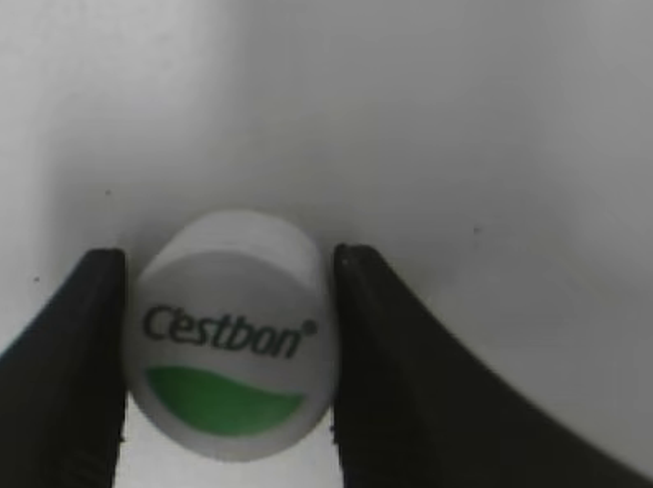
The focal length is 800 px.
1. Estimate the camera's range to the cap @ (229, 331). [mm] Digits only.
108
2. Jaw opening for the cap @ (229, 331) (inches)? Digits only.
1.1
